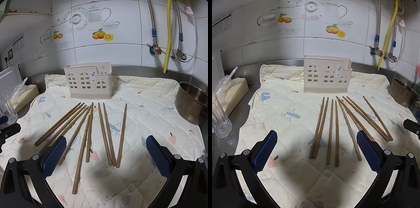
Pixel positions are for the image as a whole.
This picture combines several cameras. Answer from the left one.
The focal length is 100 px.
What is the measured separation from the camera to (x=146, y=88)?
43.9 centimetres

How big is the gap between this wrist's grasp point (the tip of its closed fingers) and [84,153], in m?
0.120

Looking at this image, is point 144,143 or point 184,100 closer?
point 144,143

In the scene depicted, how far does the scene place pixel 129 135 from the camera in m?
0.243

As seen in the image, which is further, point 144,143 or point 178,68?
point 178,68

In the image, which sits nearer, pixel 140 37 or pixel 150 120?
pixel 150 120

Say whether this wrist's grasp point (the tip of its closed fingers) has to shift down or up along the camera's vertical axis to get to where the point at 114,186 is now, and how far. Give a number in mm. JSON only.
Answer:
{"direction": "down", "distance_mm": 113}

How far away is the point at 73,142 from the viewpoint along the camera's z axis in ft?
0.771

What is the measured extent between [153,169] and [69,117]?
11.63 inches

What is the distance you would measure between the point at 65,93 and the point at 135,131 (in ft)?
1.258

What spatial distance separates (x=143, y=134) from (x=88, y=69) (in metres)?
0.281

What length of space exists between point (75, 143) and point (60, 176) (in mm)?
99

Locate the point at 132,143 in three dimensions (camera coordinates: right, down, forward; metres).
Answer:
(0.070, 0.098, 0.220)

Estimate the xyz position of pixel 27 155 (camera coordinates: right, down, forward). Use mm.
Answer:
(-223, 144, 189)

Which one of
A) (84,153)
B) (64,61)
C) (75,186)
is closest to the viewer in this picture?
(75,186)

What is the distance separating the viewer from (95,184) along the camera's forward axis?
0.472 ft

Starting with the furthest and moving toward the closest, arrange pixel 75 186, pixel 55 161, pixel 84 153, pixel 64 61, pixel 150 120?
pixel 64 61 > pixel 150 120 > pixel 84 153 > pixel 75 186 > pixel 55 161

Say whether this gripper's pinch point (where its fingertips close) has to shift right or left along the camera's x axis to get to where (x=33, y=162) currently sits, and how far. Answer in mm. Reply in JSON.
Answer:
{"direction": "left", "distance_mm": 59}

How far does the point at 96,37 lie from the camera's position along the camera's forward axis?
0.394 m

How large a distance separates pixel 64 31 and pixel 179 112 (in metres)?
0.650

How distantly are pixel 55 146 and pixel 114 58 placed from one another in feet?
1.497

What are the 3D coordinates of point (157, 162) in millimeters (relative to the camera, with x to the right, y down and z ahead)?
(50, 55, 71)

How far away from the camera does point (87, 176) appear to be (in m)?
0.158

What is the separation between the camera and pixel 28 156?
187 millimetres

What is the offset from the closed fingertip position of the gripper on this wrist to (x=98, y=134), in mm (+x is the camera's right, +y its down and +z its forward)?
(-18, 38, 131)

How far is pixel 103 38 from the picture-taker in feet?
1.286

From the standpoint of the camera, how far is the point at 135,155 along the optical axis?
0.636 ft
